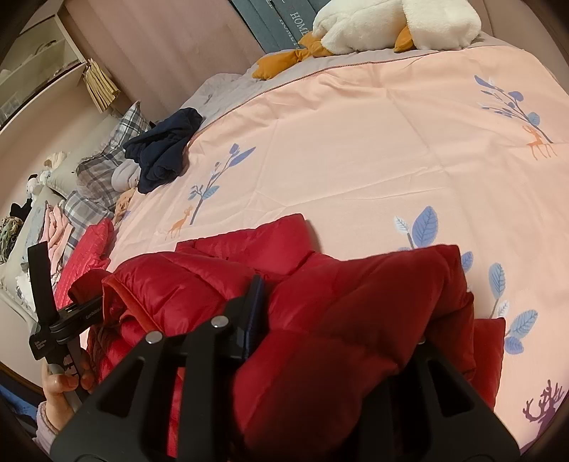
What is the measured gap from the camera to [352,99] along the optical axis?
34.9cm

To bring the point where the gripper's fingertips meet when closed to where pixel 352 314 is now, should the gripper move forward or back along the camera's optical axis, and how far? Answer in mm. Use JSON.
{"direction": "back", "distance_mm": 62}

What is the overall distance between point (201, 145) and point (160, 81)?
102.8cm

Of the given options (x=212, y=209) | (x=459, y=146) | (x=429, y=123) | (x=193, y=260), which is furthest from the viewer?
(x=212, y=209)

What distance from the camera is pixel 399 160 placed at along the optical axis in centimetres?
21.8

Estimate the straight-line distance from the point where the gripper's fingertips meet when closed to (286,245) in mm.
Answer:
55

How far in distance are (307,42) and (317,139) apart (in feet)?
1.686

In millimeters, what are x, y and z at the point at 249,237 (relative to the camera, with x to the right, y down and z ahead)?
(-36, 12, 217)

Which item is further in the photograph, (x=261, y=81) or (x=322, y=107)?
(x=261, y=81)

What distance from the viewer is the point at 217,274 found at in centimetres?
13.4

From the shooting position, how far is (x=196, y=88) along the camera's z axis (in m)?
1.076

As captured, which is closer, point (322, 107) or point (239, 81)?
point (322, 107)

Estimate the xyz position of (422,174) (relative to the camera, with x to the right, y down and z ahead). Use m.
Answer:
(0.143, -0.054, 0.191)

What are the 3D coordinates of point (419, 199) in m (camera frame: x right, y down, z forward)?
(0.127, -0.025, 0.178)

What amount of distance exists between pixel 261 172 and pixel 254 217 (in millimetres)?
97

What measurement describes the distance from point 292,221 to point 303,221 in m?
0.013

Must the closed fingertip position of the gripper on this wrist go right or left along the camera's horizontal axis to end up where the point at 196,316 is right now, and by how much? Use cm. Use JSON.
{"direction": "left", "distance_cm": 5.0}

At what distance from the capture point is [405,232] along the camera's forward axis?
0.553 feet

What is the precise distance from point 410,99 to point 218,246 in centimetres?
36.7

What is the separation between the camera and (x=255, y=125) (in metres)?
0.460

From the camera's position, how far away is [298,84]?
1.255 ft

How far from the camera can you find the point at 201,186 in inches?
16.99

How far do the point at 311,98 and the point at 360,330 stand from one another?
0.435 metres

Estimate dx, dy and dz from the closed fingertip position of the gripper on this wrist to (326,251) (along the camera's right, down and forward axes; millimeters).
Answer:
(36, -13, 69)

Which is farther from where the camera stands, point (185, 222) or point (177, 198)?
point (177, 198)

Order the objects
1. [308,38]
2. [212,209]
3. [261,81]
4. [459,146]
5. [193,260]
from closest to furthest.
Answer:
[193,260] < [459,146] < [212,209] < [308,38] < [261,81]

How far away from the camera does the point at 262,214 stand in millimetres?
275
